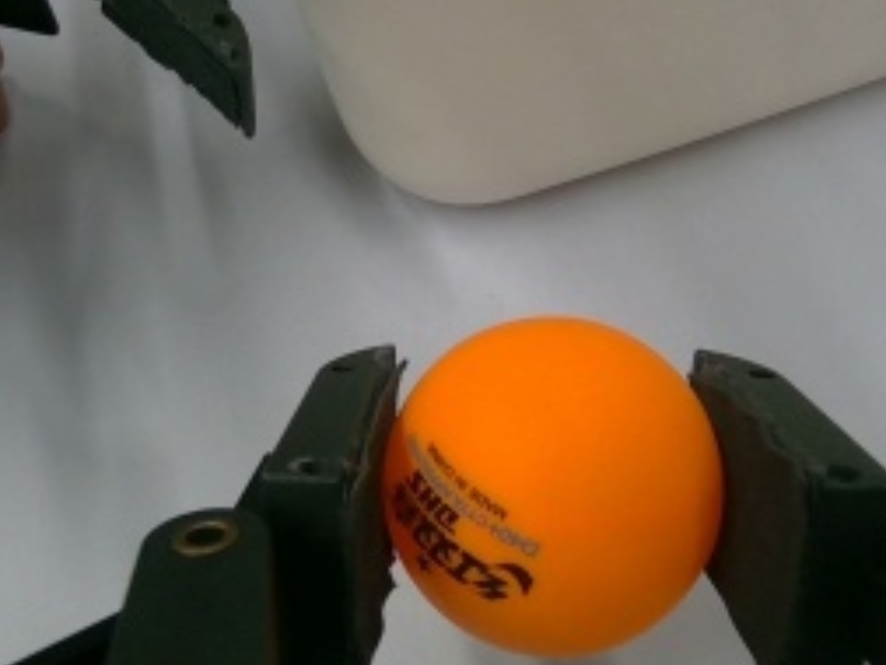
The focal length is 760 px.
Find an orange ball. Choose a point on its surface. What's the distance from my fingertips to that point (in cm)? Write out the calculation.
Where the fingertips would meet: at (528, 394), depth ≈ 11.2 cm
Orange ball: at (555, 463), depth ≈ 6.6 cm
Forward = object depth - fingertip depth = 6.6 - 11.2 = -4.6 cm
Right of the fingertips ≈ -0.1 cm
Down from the fingertips ≈ 0.3 cm
Straight-line distance = √(forward² + right² + down²) = √((-4.6)² + (-0.1)² + 0.3²) = 4.6 cm
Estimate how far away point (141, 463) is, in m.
0.170
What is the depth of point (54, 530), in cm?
16.5
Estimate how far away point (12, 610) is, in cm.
15.8
